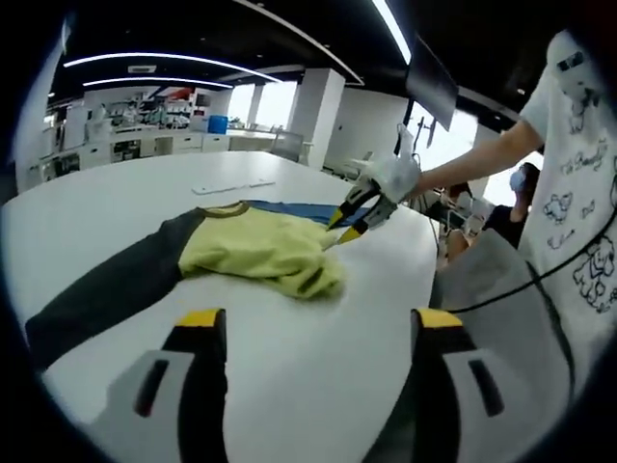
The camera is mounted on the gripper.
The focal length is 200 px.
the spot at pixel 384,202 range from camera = 14in.
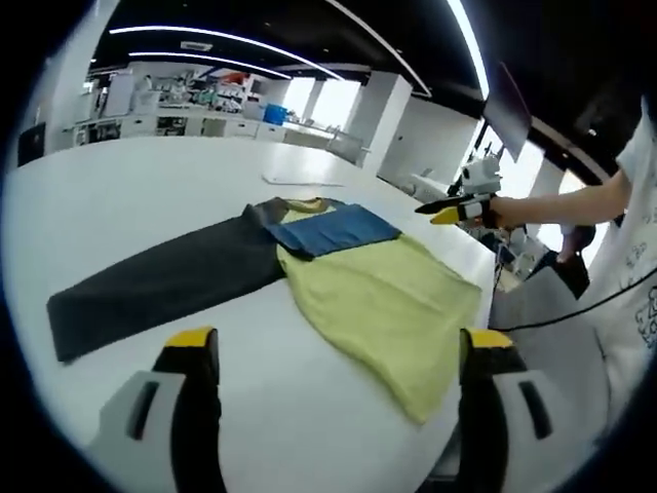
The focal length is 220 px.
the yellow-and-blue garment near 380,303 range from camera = 11in.
